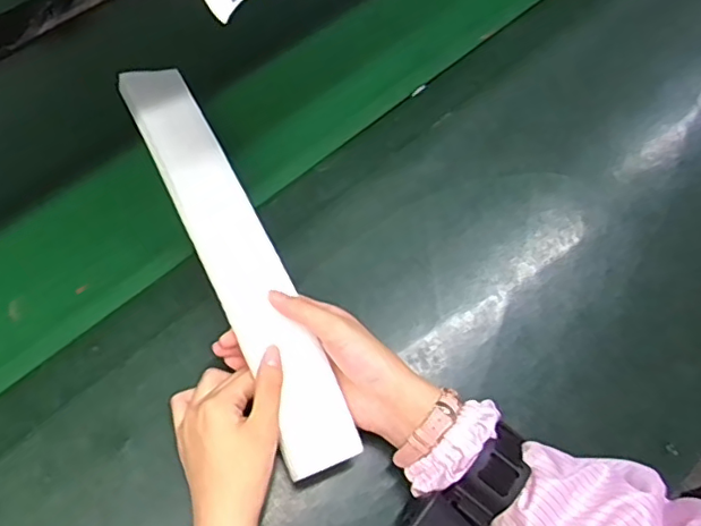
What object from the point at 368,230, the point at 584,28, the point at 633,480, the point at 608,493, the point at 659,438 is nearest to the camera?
the point at 608,493

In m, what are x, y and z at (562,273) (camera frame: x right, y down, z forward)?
(0.178, 0.009, 0.540)

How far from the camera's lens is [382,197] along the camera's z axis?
22.33 inches

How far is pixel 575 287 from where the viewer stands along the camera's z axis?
0.54m

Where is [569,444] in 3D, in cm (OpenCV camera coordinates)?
(16.2, 13.5, 47.6)

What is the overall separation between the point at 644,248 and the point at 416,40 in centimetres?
32.7

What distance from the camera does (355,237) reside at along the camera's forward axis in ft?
1.80

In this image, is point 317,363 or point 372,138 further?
point 372,138

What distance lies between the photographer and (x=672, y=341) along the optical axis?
1.696 feet

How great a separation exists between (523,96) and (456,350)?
0.29m

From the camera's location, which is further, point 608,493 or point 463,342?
point 463,342

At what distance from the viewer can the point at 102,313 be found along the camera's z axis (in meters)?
0.51

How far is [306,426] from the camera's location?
0.44m

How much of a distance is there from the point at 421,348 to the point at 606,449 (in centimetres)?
15.3

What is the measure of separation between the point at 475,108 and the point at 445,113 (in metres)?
0.03

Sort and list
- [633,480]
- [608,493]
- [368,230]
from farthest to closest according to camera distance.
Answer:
[368,230] → [633,480] → [608,493]

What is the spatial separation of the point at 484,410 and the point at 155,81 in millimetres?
395

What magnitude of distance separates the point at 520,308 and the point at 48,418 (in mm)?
373

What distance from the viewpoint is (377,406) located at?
0.43m

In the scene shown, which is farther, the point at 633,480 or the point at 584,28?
the point at 584,28

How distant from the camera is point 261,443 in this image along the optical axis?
41.1cm

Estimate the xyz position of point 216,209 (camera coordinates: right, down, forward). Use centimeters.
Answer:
(-10.6, -4.3, 50.7)

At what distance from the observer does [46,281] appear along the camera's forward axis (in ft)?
1.74
